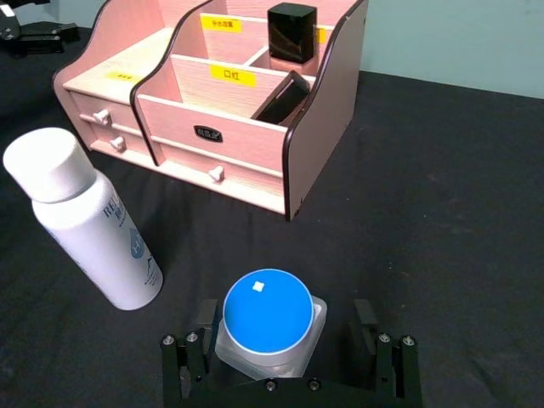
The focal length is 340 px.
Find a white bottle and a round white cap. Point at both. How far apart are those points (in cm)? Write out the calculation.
White bottle: pixel (78, 206), depth ~ 18.6 cm
Round white cap: pixel (46, 161), depth ~ 16.9 cm
Gap in the image plane ~ 2.4 cm
Depth gap = 18.6 - 16.9 = 1.7 cm
Total distance = sqrt(gap in the image plane**2 + depth gap**2) = sqrt(2.4**2 + 1.7**2) = 2.9 cm
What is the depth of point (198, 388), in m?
0.118
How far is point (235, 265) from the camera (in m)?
0.286
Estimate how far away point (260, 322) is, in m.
0.187
